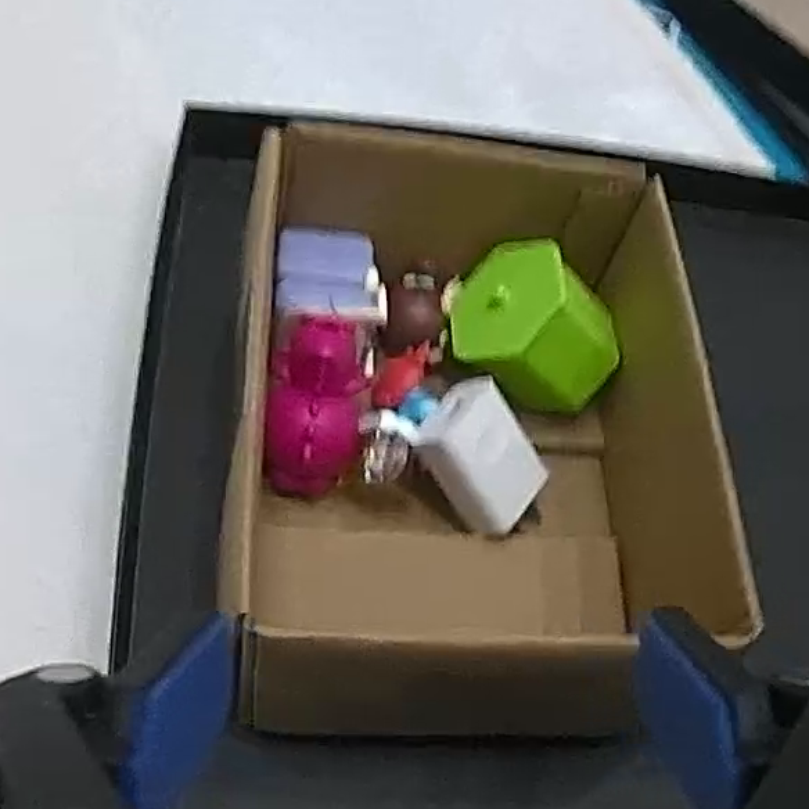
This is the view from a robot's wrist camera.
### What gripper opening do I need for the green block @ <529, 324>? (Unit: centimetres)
7.3 centimetres.

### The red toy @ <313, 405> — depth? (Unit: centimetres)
38.6 centimetres.

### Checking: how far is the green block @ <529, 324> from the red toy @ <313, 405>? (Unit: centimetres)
9.0 centimetres.

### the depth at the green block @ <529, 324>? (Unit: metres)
0.405 metres.

